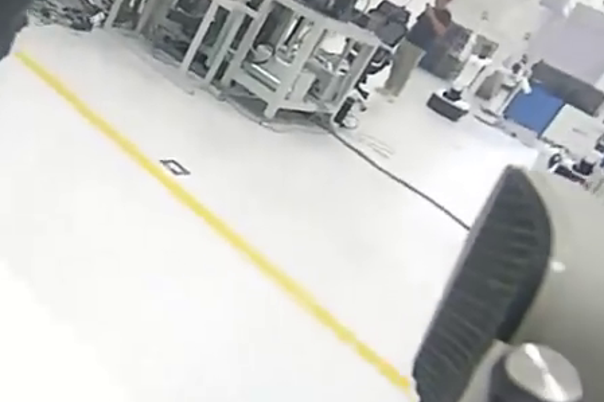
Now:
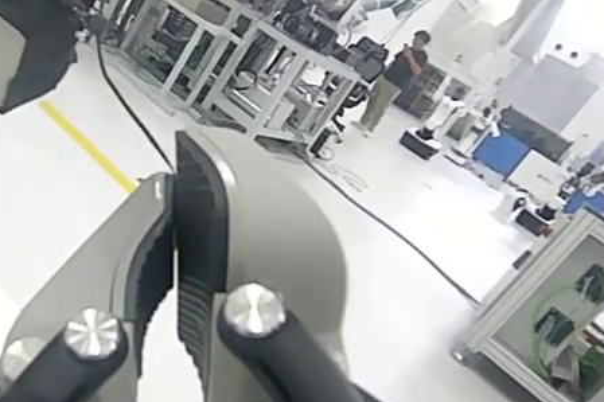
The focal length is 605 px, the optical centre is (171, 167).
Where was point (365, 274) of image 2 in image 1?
[391, 240]
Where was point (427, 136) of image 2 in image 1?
[454, 97]
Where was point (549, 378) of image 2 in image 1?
hidden
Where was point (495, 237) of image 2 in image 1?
hidden
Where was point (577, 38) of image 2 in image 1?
out of view
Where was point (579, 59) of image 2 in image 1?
out of view
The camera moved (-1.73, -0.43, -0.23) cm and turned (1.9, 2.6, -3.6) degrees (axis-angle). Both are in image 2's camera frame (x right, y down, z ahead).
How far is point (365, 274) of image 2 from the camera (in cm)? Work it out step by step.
Same point in image 1: (391, 240)
Lens distortion: small
Corrected for the turn = (391, 240) rotated by (-1.9, -2.6, 3.6) degrees = (356, 272)
Disparity in x = 356 − 365 = -9 px, too small to triangulate
Estimated depth ≈ 320.9 cm
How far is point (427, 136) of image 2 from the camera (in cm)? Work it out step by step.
Same point in image 1: (454, 97)
Lens distortion: small
Corrected for the turn = (454, 97) rotated by (-1.9, -2.6, 3.6) degrees = (424, 135)
Disparity in x = 424 − 427 = -3 px, too small to triangulate
Estimated depth ≈ 656.7 cm
